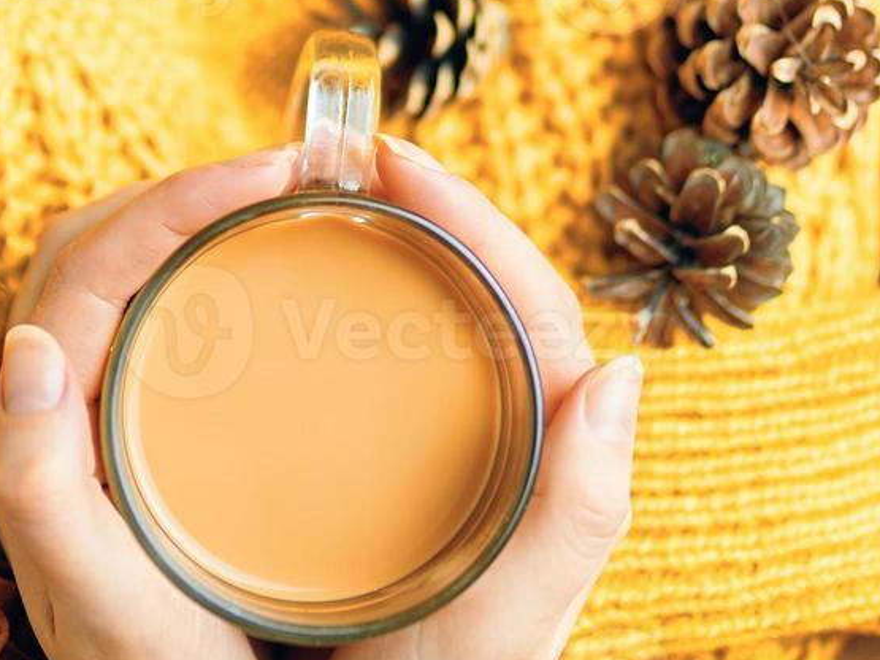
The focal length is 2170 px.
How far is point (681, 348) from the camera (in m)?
0.488
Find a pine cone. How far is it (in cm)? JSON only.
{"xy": [771, 56], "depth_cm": 48.6}
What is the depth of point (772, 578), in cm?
48.9
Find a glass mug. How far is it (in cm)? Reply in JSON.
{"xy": [321, 394], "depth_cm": 39.0}
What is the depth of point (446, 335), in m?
0.390
